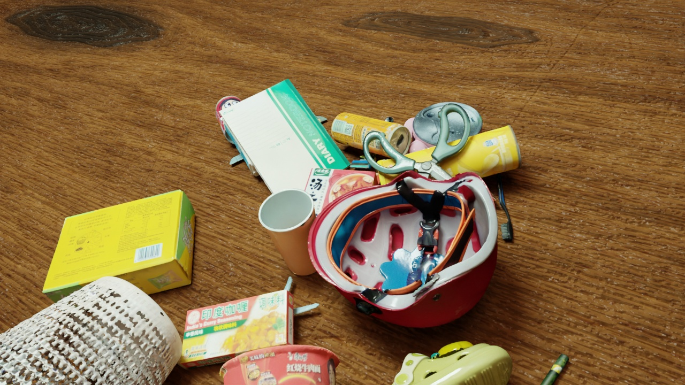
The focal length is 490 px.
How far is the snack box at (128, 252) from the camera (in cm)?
79.9
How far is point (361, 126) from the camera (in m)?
0.828
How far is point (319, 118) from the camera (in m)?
0.964
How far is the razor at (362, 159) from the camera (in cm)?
90.0
